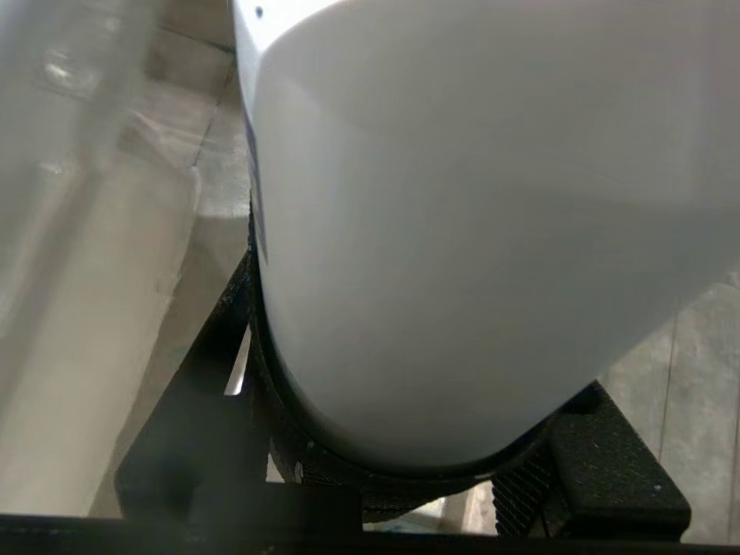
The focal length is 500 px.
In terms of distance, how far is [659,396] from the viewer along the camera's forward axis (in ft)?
1.704

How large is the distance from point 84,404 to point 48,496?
72 mm

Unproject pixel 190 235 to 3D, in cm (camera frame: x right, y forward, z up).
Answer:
(-18.1, 49.0, 4.2)

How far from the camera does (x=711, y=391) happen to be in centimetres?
53.4

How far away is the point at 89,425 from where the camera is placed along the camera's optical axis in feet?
1.279

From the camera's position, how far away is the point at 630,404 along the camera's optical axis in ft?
1.679

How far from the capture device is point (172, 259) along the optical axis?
1.552ft

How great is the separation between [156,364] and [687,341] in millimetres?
538

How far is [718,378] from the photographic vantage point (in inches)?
21.21

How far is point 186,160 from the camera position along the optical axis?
0.502 meters

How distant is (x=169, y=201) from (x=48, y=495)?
0.882 ft

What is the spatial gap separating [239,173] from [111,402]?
255 millimetres

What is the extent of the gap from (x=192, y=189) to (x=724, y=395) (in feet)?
1.923

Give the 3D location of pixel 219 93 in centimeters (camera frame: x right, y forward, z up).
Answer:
(-16.3, 52.5, 19.8)

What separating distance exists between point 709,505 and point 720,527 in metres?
0.022

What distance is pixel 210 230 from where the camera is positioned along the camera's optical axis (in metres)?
0.495

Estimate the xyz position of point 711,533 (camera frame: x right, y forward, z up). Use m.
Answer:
(0.345, 0.528, -0.260)

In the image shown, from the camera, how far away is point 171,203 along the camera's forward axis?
0.470 meters
